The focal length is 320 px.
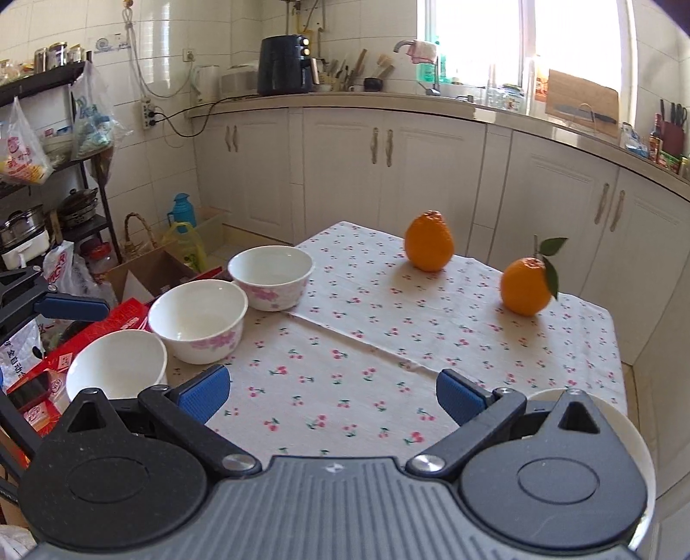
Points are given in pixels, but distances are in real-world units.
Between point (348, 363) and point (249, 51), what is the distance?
7.030ft

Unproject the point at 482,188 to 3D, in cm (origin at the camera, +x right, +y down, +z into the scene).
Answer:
(50.2, -36.3, 96.5)

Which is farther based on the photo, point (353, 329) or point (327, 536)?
point (353, 329)

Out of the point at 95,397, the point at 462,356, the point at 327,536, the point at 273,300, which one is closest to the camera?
the point at 327,536

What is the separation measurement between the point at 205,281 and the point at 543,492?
1.251 ft

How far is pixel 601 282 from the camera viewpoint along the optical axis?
83.0 centimetres

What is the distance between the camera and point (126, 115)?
1.23m

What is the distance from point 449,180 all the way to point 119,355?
1077mm

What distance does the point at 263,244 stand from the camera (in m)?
1.72

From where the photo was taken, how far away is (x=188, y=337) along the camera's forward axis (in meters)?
0.35

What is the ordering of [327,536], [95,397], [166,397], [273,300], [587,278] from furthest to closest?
[587,278], [273,300], [166,397], [95,397], [327,536]

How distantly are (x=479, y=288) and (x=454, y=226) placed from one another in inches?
27.85

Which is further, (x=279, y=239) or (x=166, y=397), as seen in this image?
(x=279, y=239)

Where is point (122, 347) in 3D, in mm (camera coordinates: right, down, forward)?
(-221, 54, 280)

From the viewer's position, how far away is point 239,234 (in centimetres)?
179.2

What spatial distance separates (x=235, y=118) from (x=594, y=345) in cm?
167.6

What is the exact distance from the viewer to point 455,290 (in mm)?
459

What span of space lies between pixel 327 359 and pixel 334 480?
0.30m

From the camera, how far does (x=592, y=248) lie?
80.9 cm

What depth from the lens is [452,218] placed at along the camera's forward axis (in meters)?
1.08

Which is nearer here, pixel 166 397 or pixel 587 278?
pixel 166 397

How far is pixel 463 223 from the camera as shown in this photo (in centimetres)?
106.7

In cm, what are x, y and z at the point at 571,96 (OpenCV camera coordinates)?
(100.5, -84.6, 87.8)
